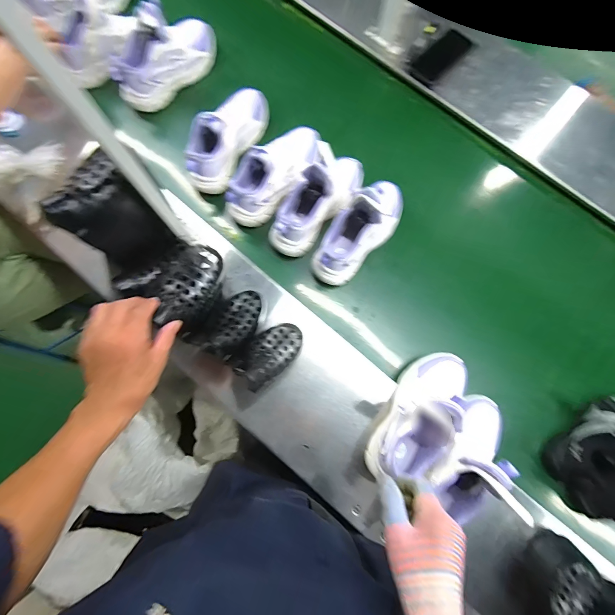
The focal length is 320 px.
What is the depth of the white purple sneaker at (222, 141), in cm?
66.6
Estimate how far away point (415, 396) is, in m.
0.479
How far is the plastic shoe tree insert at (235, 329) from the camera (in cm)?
54.0
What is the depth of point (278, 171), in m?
0.606
